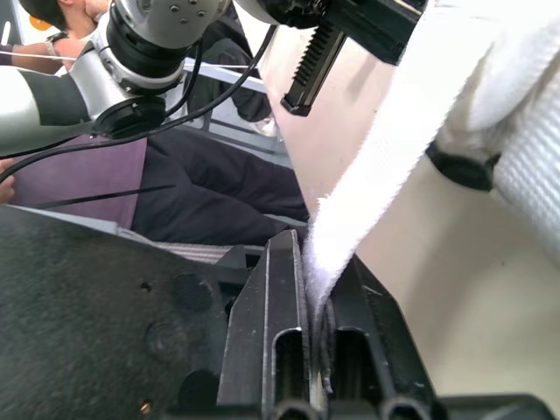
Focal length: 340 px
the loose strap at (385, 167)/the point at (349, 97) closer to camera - the loose strap at (385, 167)
